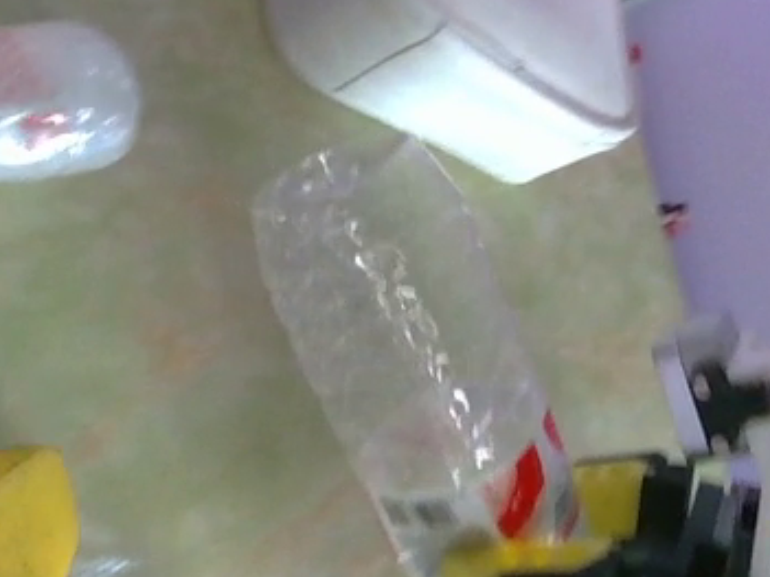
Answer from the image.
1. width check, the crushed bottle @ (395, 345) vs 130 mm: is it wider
no
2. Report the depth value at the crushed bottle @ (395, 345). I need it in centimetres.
It's 26.9 cm away.
